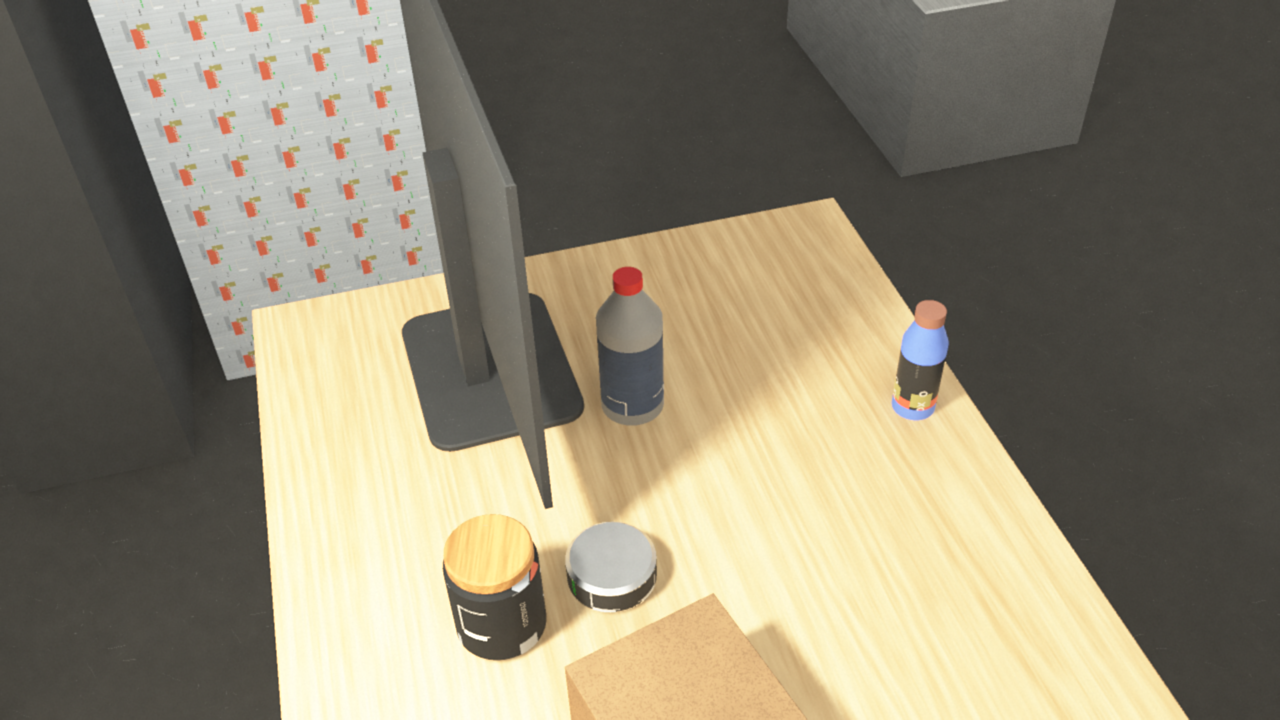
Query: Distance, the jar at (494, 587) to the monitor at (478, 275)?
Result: Around 0.33 metres, point to point.
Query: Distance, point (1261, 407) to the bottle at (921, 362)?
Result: Around 1.22 metres, point to point.
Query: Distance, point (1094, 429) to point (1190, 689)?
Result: Around 0.51 metres, point to point.
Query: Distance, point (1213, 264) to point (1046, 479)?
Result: Around 0.73 metres, point to point.
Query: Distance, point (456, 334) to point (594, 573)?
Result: Around 0.34 metres, point to point.
